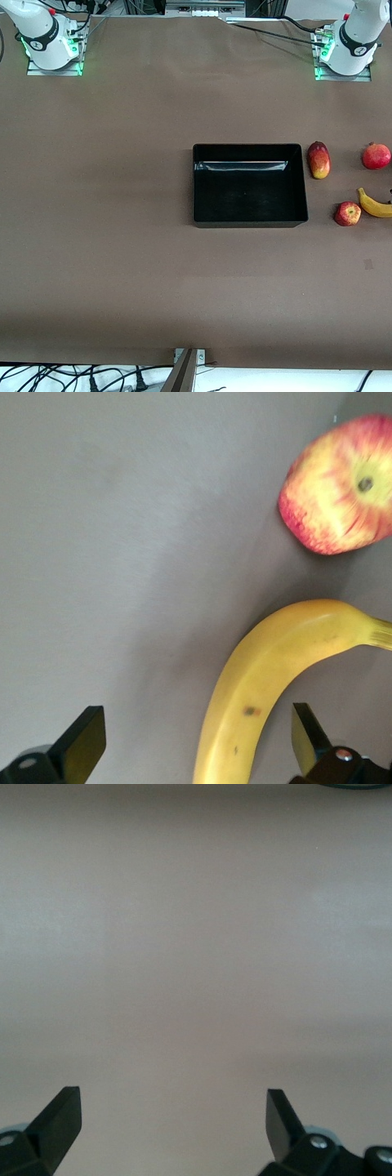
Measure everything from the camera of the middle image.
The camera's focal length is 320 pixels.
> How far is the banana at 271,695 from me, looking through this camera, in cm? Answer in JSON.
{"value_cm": 19}
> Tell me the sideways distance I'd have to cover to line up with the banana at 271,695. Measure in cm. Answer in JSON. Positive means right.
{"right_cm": 4}
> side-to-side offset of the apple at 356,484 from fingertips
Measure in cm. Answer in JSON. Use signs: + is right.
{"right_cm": 8}
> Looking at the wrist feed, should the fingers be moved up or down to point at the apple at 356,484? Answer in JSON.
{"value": "up"}
